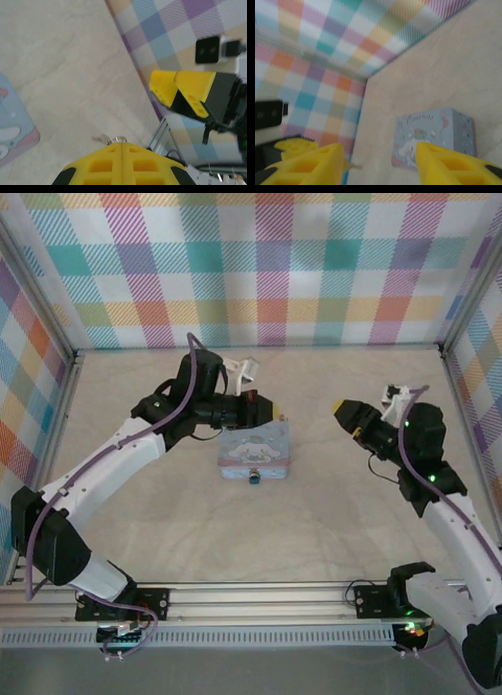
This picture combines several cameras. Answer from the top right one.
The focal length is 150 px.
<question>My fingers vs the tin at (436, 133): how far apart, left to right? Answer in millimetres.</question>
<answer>115 mm right.</answer>
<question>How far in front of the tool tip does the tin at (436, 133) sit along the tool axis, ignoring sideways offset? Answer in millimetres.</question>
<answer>Approximately 163 mm.</answer>
